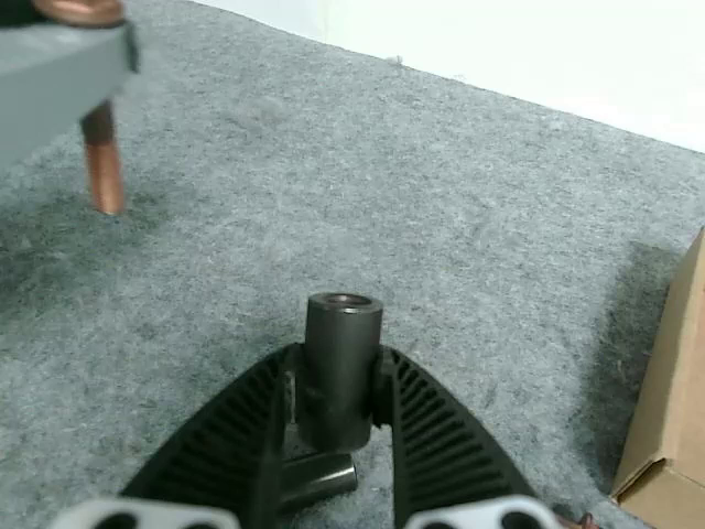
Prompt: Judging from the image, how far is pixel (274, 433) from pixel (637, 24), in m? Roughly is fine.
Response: 0.39 m

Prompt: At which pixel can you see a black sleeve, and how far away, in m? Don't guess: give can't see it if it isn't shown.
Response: (338, 359), 0.12 m

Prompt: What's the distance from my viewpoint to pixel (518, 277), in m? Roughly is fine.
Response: 0.27 m

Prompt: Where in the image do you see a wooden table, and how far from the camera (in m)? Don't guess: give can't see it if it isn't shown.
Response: can't see it

